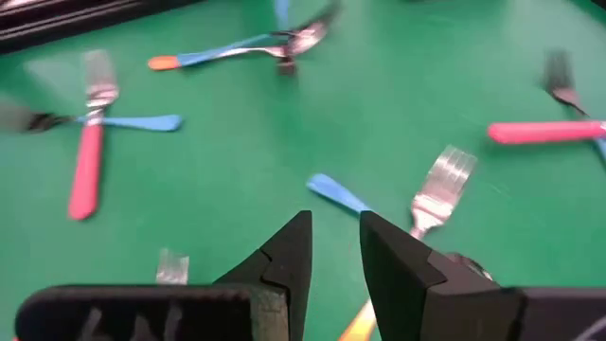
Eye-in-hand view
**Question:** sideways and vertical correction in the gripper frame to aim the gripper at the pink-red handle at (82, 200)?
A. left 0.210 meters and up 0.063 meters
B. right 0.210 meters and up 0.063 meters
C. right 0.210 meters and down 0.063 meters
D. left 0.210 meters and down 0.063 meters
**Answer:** D

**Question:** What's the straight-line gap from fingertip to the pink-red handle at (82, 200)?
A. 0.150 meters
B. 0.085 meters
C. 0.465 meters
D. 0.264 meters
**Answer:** D

